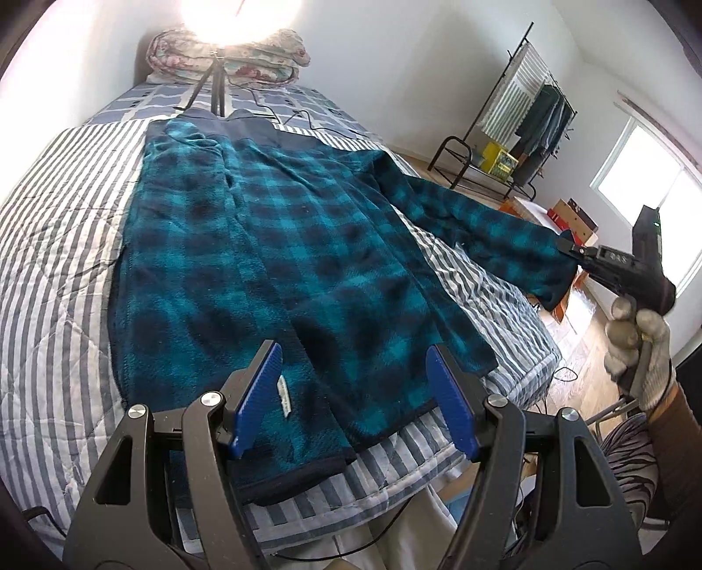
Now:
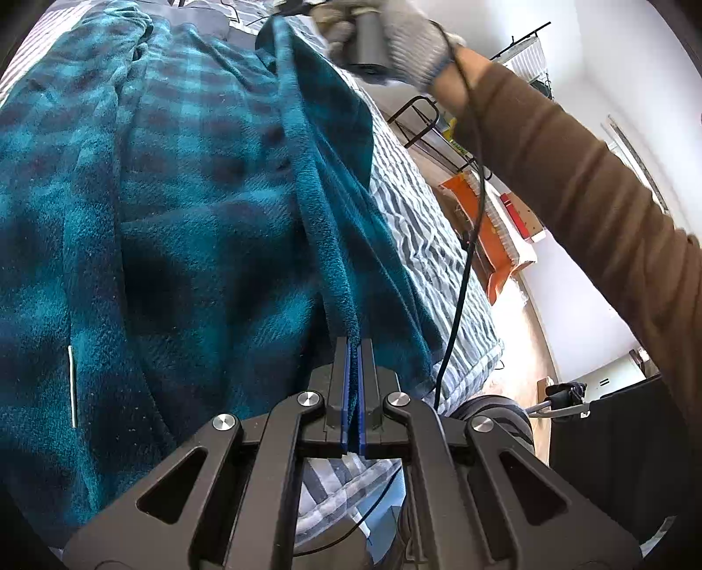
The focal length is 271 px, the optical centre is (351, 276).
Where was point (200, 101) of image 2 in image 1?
[291, 215]
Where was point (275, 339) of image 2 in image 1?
[386, 365]
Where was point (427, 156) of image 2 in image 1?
[472, 193]
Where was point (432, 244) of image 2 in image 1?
[482, 285]
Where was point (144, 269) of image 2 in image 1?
[307, 336]
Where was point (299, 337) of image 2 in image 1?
[399, 362]
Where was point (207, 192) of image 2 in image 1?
[324, 284]
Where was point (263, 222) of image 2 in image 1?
[364, 298]
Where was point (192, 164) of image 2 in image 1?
[307, 266]
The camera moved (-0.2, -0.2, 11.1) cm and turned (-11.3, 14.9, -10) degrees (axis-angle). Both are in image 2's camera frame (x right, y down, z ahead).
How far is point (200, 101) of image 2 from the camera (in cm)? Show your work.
Match in image 1: (291, 215)
Lens distortion: too large to triangulate
Depth ≈ 18.4 cm
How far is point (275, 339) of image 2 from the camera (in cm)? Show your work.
Match in image 1: (386, 365)
Lens distortion: small
Without the rotation = (386, 365) rotated by (11.3, -14.9, 10) degrees = (304, 308)
Disparity in y = 308 - 339 = -31 px
Pixels from centre = 308 - 276 = 32 px
Depth = (focal length * move down - pixels from centre * move ahead) / disparity = (271 * (-0.2) - 32 * 11.1) / (-31) = (-54.2 - 355.2) / (-31) = -409.4 / (-31) = 13.2 cm
